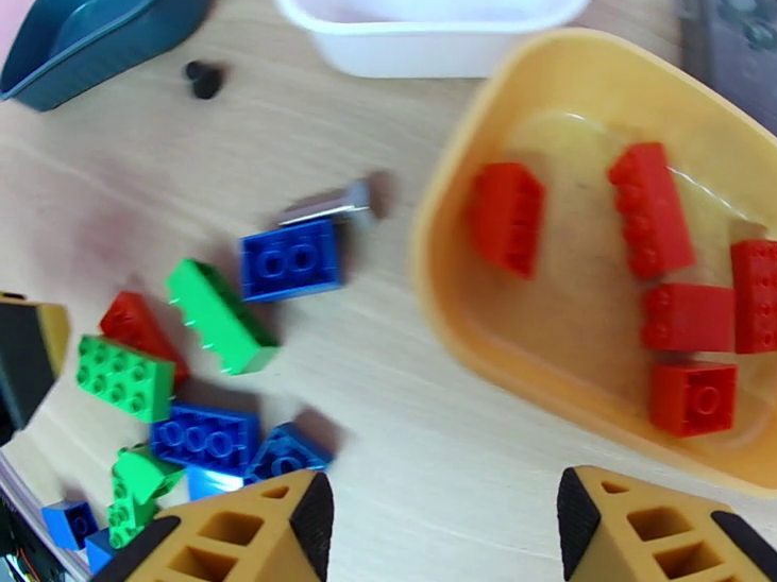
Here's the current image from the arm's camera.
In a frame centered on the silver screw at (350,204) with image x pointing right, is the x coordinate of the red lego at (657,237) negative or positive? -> positive
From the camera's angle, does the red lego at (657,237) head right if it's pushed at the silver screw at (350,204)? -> no
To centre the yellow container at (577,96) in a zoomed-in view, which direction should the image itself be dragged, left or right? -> left
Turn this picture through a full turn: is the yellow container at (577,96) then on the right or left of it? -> right
